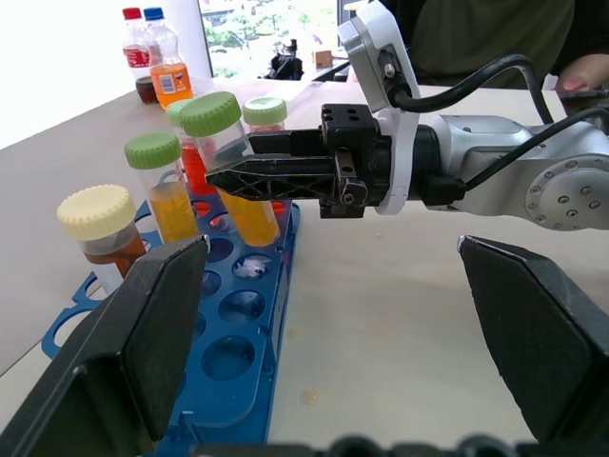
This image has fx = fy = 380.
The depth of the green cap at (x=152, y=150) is nine inches.
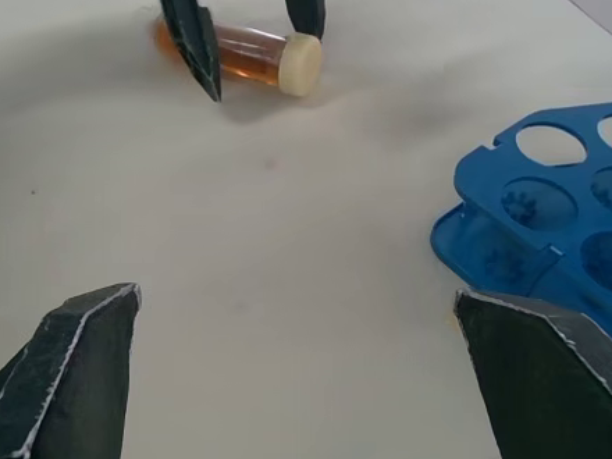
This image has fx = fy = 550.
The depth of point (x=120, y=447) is three inches.
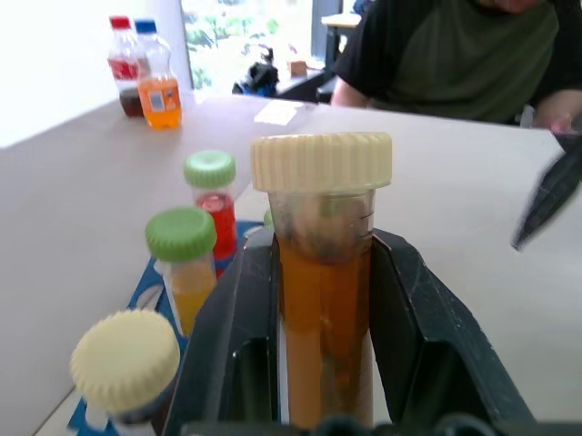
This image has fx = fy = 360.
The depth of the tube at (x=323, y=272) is three inches.
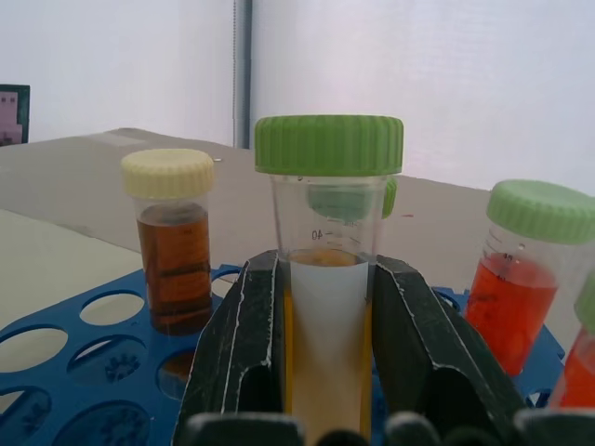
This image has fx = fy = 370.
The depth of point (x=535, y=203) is five inches.
